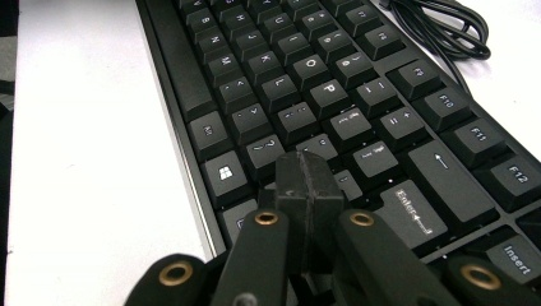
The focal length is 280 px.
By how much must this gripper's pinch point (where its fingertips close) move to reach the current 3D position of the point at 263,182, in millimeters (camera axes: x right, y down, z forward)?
(-12, 6, 4)

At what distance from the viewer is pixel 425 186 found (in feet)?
0.345

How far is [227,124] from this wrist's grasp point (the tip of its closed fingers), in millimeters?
42

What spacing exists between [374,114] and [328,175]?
5.8cm

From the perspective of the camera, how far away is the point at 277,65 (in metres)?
0.141

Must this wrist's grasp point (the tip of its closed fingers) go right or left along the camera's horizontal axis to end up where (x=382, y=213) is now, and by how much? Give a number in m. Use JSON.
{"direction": "right", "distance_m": 0.032}

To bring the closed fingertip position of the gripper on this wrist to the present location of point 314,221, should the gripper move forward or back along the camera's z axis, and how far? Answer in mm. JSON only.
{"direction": "back", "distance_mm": 43}

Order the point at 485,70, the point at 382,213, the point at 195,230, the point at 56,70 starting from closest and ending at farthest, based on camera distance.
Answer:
the point at 382,213, the point at 195,230, the point at 485,70, the point at 56,70

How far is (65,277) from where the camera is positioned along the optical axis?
12.0cm

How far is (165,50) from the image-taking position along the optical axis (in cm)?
16.1

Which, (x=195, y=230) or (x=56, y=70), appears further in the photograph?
(x=56, y=70)

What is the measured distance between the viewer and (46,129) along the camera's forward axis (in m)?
0.161

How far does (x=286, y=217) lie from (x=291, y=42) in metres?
0.109

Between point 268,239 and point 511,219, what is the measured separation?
3.66 inches

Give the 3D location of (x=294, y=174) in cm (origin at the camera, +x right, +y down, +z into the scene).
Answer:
(0.7, 0.6, 8.0)

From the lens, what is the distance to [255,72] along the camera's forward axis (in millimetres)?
140

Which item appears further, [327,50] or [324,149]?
[327,50]

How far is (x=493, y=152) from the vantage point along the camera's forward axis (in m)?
0.107

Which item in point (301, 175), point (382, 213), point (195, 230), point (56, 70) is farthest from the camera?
point (56, 70)

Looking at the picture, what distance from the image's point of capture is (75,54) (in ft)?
0.624

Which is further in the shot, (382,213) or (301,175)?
(382,213)

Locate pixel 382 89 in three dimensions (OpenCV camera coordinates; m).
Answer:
(0.051, -0.029, 0.125)

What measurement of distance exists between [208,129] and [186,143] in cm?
1.3

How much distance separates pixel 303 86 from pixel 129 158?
0.319 ft

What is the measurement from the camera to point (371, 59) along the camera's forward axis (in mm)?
139

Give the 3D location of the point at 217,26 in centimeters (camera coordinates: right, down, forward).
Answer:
(-3.1, -7.5, 16.2)

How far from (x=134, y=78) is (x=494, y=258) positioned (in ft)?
0.644
